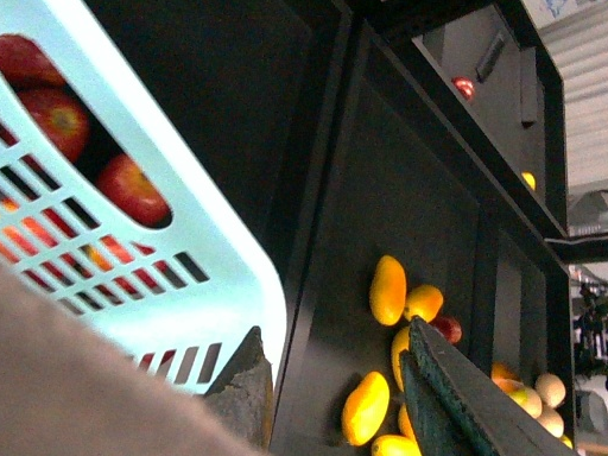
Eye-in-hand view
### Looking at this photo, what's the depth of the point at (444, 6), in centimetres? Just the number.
78.5

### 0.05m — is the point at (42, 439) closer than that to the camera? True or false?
False.

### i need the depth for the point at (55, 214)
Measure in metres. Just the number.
0.253

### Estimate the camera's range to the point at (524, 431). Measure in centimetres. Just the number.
6.3

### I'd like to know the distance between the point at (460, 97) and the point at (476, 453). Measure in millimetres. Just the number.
1037

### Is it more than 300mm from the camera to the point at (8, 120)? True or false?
False.

